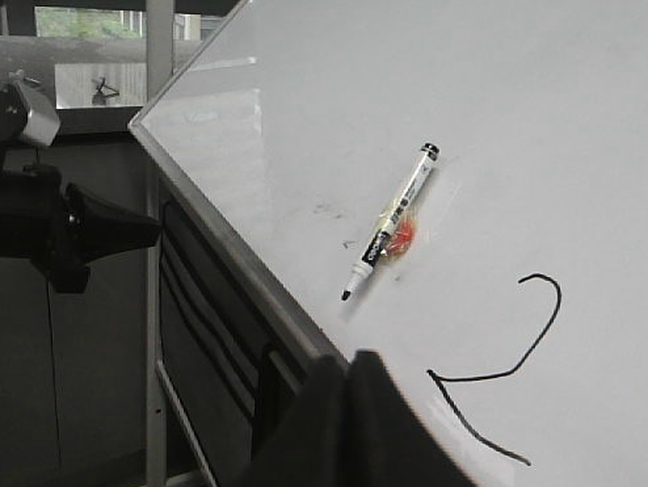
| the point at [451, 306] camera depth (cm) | 42.2 |
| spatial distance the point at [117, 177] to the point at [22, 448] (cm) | 56.8 |
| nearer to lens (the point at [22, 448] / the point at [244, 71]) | point at [244, 71] |
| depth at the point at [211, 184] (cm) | 71.1 |
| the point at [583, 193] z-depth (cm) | 40.1 |
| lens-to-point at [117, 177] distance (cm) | 108.0 |
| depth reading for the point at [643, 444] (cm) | 30.8 |
